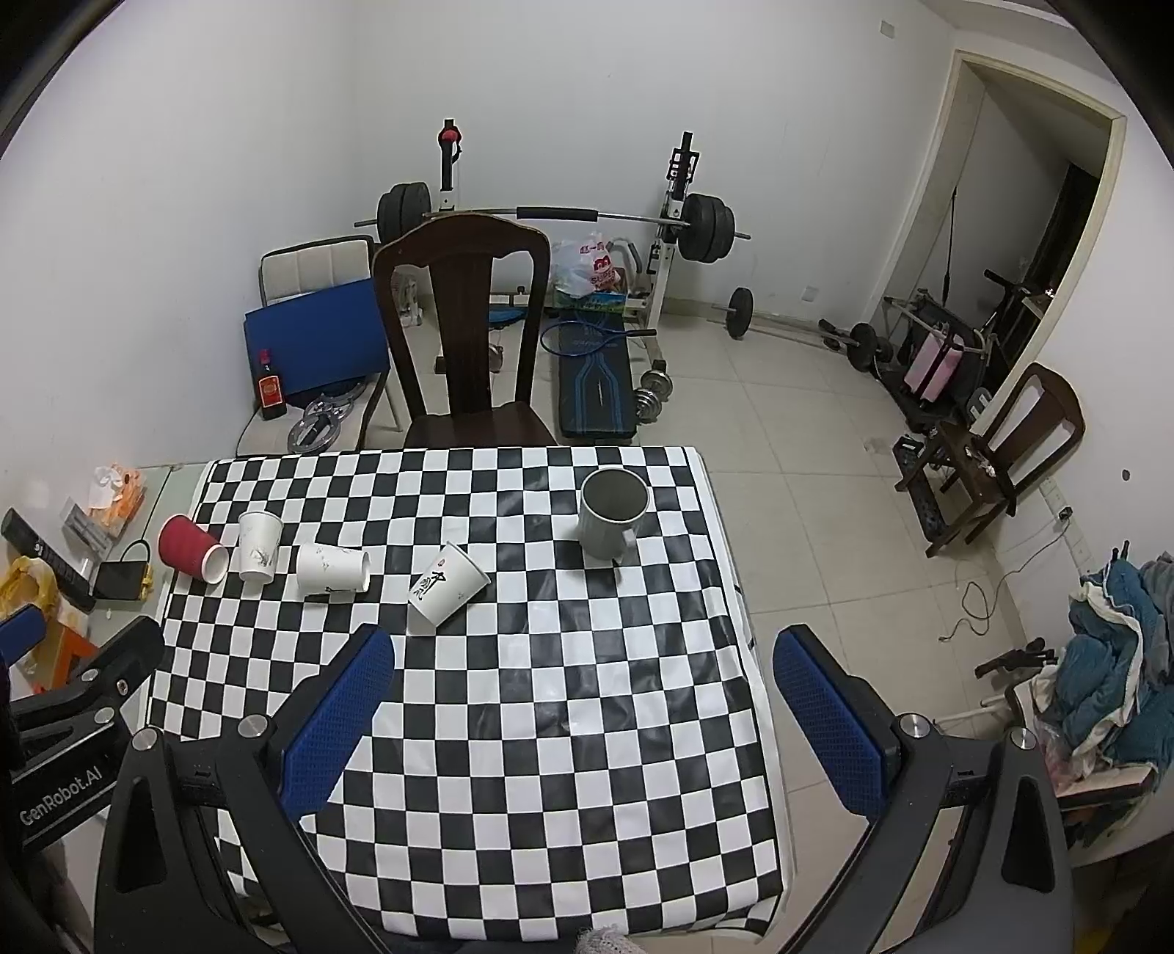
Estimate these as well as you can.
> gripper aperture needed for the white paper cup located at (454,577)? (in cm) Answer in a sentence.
The span of the white paper cup located at (454,577) from edge to edge is 5.7cm.
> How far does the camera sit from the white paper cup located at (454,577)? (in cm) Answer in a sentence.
Seen from the camera, the white paper cup located at (454,577) lies at a depth of 49.9cm.
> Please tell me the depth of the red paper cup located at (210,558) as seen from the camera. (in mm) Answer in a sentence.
Looking through the camera, the red paper cup located at (210,558) is about 481mm away.
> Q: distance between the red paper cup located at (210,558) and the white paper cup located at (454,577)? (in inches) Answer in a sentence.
The distance from the red paper cup located at (210,558) to the white paper cup located at (454,577) is 15.4in.
